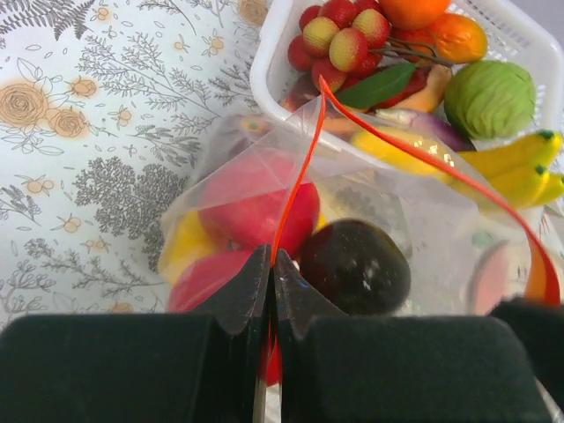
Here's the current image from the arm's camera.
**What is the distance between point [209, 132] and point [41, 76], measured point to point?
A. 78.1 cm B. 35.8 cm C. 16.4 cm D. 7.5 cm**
C

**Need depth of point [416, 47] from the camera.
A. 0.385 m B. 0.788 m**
A

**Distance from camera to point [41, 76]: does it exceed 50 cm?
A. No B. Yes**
A

